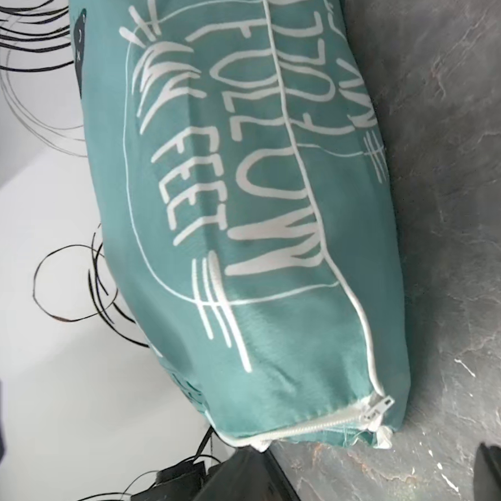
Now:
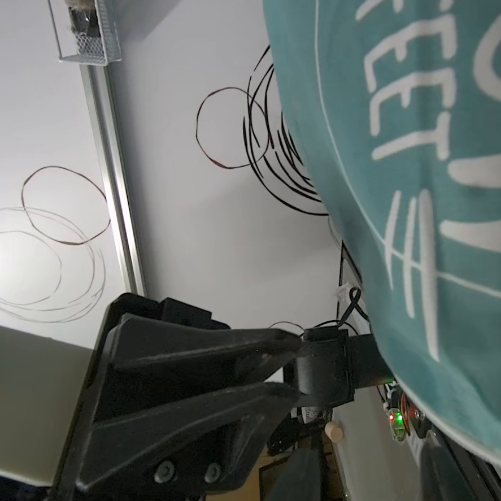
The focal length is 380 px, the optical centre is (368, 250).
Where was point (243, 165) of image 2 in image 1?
[90, 315]
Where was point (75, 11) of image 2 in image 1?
out of view
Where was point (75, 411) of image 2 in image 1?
out of view
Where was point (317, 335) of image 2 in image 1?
[169, 476]
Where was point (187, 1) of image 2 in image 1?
[21, 176]
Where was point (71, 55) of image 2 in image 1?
out of view
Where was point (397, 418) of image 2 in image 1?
out of view
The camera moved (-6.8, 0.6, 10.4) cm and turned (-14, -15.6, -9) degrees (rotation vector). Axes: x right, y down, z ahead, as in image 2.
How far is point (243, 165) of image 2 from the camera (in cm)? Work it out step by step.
Match in image 1: (90, 315)
Lens distortion: small, but non-square pixels can throw off triangulation
Depth ≈ 64.9 cm
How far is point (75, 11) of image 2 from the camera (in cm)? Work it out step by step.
Match in image 1: out of view, so can't triangulate
Depth ≈ 43.3 cm
